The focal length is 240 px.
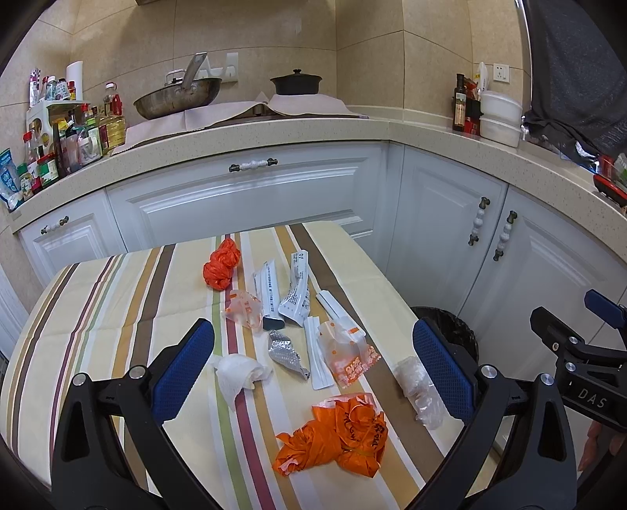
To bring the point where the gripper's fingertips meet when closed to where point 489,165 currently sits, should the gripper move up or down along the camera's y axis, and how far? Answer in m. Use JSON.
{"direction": "up", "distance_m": 0.212}

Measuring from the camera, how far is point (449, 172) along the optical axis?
507 mm

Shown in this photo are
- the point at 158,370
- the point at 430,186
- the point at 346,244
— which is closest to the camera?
the point at 158,370

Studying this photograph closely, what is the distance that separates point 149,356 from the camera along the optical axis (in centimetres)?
23.9

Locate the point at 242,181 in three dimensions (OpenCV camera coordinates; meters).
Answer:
(-0.181, -0.179, 0.569)

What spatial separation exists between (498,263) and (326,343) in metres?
0.452

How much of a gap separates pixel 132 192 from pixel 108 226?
118 mm

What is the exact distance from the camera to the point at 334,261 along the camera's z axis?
0.413 m

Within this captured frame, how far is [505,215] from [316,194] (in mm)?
498

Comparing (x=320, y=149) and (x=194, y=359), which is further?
(x=320, y=149)

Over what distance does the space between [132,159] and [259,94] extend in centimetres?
64.5

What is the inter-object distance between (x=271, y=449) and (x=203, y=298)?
24.1 centimetres

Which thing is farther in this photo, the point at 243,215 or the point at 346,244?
the point at 243,215

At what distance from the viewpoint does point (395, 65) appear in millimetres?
636

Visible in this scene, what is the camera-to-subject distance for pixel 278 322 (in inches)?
11.22

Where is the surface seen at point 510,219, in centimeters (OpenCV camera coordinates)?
(38.9, -6.6, 36.1)

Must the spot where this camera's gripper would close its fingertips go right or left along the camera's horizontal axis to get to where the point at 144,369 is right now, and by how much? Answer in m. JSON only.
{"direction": "left", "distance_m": 0.060}

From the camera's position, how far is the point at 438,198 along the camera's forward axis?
0.568 meters

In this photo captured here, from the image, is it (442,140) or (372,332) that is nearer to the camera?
(372,332)

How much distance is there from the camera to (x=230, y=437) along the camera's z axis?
0.568ft

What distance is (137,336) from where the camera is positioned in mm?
262

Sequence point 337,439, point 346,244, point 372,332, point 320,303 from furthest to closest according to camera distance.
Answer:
point 346,244 → point 320,303 → point 372,332 → point 337,439

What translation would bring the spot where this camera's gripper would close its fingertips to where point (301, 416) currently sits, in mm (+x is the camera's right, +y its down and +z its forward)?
(-13, 125, 67)

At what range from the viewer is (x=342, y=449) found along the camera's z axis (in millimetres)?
153

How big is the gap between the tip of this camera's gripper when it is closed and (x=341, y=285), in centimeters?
23.4

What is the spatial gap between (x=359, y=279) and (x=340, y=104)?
2.067ft

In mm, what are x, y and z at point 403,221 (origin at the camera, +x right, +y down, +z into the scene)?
(281, -100, 730)
